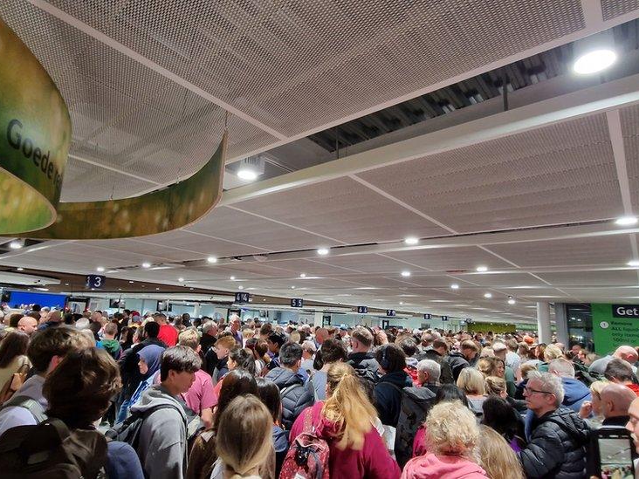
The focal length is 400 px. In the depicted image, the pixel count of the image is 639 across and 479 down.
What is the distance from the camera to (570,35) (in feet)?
6.46

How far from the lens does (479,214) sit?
4.85 m

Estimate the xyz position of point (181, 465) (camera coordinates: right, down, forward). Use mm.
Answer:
(-732, 1192, 2082)

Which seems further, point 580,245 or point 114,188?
point 580,245

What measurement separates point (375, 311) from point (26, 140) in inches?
1229

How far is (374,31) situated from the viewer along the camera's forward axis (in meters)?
2.01

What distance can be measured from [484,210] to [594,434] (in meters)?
2.82

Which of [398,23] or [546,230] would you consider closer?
[398,23]

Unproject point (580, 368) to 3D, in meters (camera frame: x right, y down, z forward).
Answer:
(4.77, 2.37, 7.72)

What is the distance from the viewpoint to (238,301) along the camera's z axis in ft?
63.5

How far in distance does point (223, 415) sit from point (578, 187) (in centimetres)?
365

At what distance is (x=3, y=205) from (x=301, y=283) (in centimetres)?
1134

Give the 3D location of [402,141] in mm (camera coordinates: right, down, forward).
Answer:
(673, -799, 3346)

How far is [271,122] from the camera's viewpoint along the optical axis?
113 inches

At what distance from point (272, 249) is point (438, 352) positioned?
3447 mm

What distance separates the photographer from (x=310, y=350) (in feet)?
22.0

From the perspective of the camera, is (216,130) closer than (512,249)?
Yes

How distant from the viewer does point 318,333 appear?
344 inches

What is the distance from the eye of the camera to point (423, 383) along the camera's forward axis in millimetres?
4461

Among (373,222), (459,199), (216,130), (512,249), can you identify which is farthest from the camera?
(512,249)

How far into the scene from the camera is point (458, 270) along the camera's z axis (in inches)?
363

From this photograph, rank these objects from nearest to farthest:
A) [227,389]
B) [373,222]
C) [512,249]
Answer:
[227,389] < [373,222] < [512,249]

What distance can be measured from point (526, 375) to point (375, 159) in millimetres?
3862
